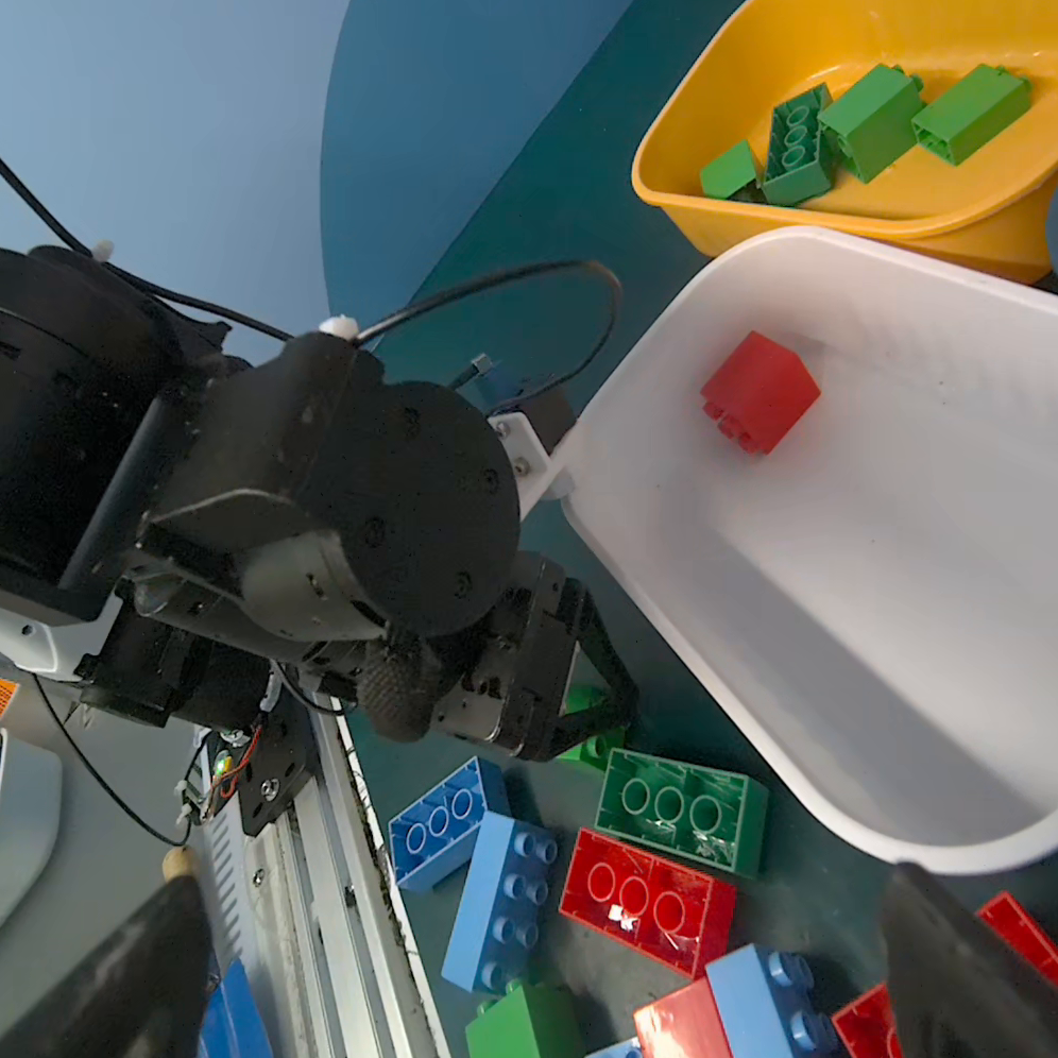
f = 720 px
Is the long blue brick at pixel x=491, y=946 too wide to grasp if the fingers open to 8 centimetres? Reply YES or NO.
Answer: NO
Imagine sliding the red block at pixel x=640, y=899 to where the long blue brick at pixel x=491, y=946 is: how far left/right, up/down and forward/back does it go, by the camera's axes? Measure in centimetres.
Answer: 5.9 centimetres left, 2.8 centimetres down, 1.7 centimetres forward
